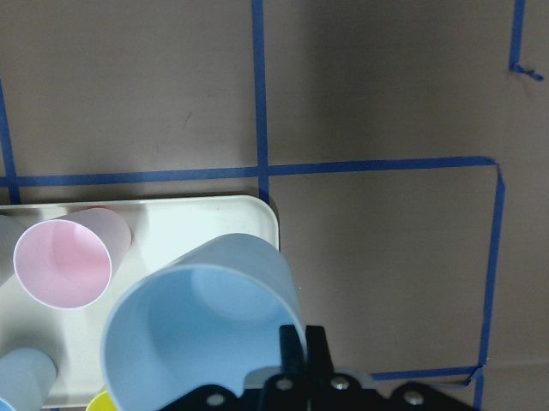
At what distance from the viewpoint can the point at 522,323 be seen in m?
0.468

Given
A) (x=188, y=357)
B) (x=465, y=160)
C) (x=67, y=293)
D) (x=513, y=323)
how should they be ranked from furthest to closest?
(x=513, y=323), (x=465, y=160), (x=67, y=293), (x=188, y=357)

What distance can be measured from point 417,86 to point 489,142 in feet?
0.330

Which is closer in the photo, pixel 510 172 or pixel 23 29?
pixel 23 29

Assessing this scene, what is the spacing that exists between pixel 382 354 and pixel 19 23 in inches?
19.80

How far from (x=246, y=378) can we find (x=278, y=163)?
0.300m

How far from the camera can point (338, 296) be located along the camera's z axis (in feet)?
1.446

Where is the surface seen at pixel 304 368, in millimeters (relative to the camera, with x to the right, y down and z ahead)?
(9, 52, 128)

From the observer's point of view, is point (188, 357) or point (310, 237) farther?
point (310, 237)

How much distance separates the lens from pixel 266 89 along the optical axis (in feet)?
1.293

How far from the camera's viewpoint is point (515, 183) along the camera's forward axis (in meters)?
0.434

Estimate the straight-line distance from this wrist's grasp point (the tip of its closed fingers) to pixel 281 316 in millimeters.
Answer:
48

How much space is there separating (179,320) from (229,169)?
0.225 m

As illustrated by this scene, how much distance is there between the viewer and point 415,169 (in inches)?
16.55

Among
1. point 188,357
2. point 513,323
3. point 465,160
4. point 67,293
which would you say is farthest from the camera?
point 513,323

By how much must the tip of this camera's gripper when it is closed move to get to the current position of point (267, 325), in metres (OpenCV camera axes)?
(-0.017, 0.006, 0.051)

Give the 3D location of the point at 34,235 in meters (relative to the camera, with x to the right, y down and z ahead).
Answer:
(-0.203, 0.023, 0.333)

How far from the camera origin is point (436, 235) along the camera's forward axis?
437 mm

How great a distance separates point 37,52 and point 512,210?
20.11 inches

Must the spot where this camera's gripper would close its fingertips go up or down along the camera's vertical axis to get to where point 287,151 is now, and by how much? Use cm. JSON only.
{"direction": "up", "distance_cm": 11.4}

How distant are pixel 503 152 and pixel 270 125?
0.251m

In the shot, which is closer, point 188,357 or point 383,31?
point 188,357

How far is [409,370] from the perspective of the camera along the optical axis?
18.25 inches

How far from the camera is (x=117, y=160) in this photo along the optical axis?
1.298 ft

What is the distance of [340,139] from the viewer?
0.410 m

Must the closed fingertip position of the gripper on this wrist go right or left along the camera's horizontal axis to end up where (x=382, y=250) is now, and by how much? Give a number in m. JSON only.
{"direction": "right", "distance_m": 0.103}

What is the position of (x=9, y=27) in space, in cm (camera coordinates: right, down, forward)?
(-24.6, -16.5, 36.4)
